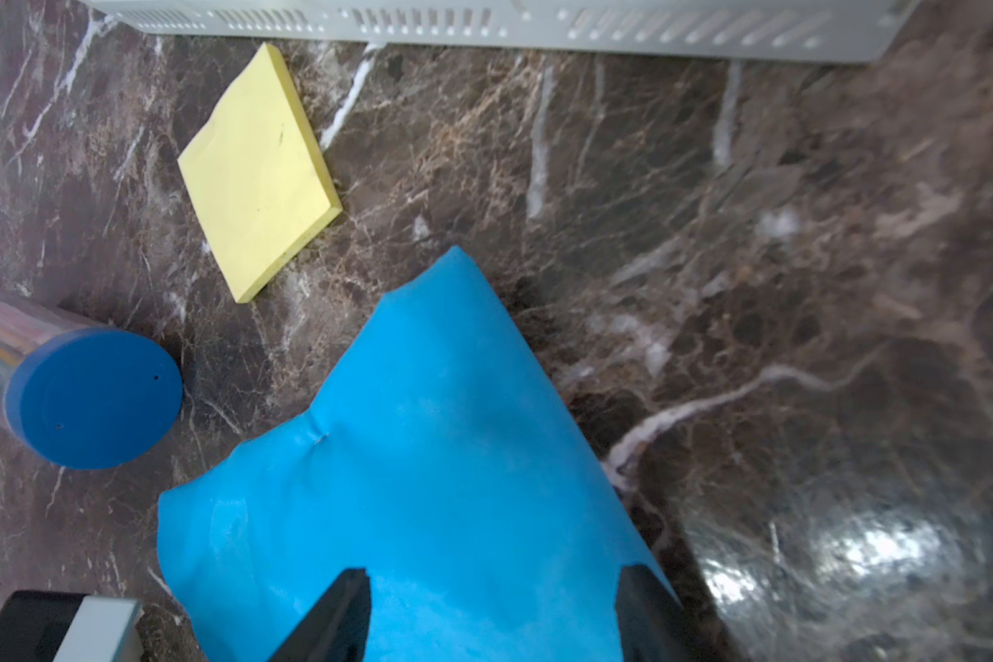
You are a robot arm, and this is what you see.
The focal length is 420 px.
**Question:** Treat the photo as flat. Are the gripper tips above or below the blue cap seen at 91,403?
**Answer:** below

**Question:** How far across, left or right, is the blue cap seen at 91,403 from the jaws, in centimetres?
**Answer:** left 19.9 cm

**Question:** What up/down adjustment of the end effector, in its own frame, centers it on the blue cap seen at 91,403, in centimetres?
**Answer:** down 2.6 cm

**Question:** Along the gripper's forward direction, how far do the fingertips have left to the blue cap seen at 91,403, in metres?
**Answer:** 0.112 m

